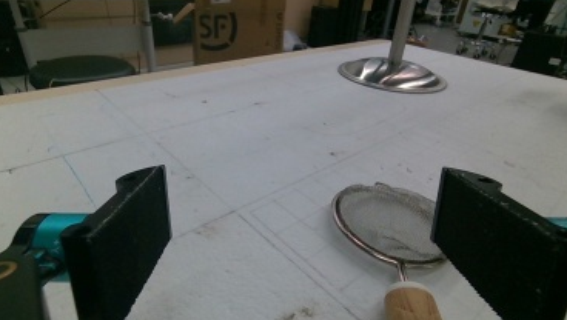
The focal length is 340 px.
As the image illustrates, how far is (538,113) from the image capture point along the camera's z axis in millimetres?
400

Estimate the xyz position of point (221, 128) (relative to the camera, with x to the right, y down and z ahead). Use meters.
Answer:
(-0.057, -0.028, 0.301)

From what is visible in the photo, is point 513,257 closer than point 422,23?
Yes

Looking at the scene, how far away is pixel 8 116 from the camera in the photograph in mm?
291

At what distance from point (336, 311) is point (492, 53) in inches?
163.99

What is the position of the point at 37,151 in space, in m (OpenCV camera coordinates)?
(-0.187, -0.007, 0.245)

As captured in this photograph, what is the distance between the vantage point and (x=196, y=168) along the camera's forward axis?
0.24 meters

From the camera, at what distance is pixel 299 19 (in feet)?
10.59

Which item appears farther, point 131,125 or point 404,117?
point 404,117

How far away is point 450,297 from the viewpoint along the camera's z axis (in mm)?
163

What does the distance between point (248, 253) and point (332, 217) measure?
0.06 m

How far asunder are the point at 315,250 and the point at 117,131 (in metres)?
0.20

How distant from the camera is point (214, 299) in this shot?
150 millimetres

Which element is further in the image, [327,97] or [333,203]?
[327,97]

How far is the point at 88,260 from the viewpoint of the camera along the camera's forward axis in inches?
2.40

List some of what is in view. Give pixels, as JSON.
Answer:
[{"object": "round wire-mesh strainer", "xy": [390, 222]}]

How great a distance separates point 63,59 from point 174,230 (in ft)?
4.05

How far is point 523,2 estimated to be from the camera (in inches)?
138.33
